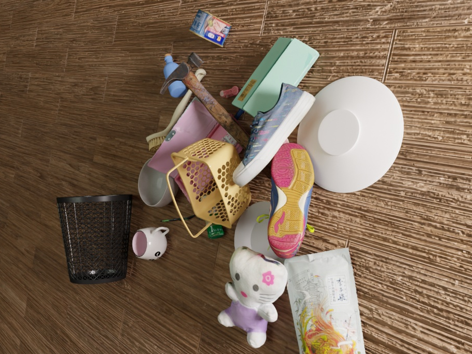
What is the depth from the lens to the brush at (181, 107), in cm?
128.4
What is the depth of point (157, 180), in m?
1.26
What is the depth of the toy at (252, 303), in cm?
99.2
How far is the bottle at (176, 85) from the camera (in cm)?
130.7
